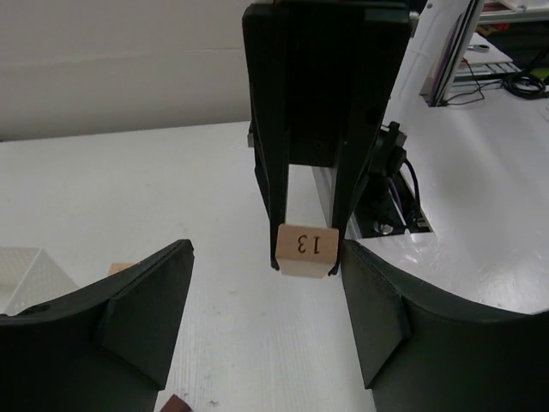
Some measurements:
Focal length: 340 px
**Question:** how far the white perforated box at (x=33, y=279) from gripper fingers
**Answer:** 372 mm.

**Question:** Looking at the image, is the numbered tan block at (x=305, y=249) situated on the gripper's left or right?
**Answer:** Right.

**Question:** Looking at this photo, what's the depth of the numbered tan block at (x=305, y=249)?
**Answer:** 148 mm.

